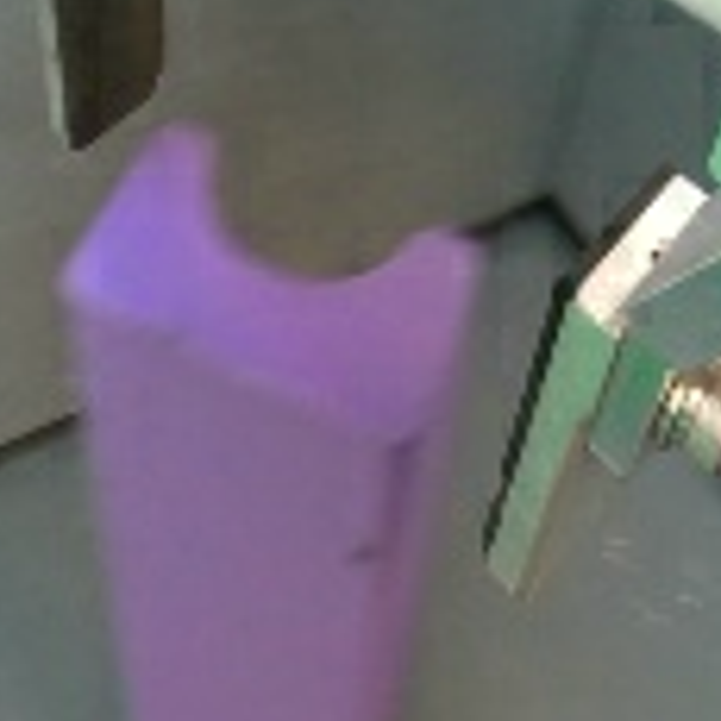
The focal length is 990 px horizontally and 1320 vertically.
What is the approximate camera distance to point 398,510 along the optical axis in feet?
0.501

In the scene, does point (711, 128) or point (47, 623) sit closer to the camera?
point (47, 623)

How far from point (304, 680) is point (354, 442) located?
0.184 feet

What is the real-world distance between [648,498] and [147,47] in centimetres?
22.4

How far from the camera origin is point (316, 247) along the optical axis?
0.362m

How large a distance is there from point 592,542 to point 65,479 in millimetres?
172

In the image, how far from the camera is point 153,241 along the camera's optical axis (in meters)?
0.158

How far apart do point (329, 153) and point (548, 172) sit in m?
0.097

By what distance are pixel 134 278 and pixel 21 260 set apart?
0.178m

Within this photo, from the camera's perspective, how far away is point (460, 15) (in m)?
0.352

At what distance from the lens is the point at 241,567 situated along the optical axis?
0.570 ft

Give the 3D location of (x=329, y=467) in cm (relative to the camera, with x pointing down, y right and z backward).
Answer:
(1.2, -0.5, -15.0)

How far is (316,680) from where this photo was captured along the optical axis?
0.184 m

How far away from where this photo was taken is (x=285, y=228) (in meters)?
0.354

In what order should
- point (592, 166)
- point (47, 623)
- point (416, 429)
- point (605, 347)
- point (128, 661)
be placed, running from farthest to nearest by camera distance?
1. point (592, 166)
2. point (47, 623)
3. point (128, 661)
4. point (416, 429)
5. point (605, 347)

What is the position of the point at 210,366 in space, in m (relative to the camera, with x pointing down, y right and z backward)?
(0.001, -0.023, -0.148)

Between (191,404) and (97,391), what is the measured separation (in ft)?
0.065

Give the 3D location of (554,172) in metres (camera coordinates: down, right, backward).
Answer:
(-0.054, 0.074, -0.399)

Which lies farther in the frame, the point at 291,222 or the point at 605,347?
the point at 291,222

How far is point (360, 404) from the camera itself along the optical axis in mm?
144

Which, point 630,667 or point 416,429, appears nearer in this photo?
point 416,429

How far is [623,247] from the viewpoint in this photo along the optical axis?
11.0cm

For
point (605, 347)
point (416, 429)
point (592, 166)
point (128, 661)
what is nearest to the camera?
point (605, 347)
